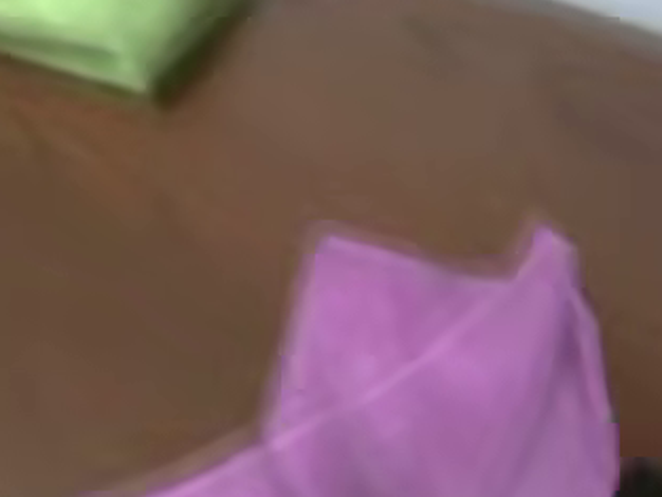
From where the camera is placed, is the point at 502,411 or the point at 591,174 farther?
the point at 591,174

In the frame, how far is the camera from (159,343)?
1.004 feet

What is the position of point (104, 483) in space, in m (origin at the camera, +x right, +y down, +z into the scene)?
(-0.089, 0.092, 0.260)

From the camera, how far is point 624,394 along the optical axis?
12.38 inches

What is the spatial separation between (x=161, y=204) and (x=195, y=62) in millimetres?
136

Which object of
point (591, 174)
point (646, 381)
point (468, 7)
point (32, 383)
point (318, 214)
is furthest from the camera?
point (468, 7)

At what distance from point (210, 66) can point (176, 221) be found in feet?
0.471

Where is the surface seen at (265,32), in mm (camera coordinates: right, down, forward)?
(-47, -153, 488)

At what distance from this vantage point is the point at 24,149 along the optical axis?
38.2 cm

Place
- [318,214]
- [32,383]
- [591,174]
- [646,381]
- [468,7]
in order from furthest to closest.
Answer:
[468,7] > [591,174] > [318,214] > [646,381] > [32,383]

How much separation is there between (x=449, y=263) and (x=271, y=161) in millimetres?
117

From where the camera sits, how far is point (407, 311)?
0.332 m

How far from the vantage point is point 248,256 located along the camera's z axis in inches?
13.61

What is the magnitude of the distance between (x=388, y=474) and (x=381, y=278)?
0.339 feet

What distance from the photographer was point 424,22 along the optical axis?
20.33 inches

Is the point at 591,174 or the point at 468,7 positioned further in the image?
the point at 468,7

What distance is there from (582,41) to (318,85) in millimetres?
209

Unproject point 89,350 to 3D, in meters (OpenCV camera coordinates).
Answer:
(-0.109, 0.046, 0.300)

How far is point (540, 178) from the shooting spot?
1.341 feet

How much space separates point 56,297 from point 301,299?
117mm

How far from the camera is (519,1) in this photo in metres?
0.552

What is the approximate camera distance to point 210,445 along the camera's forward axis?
27.6cm
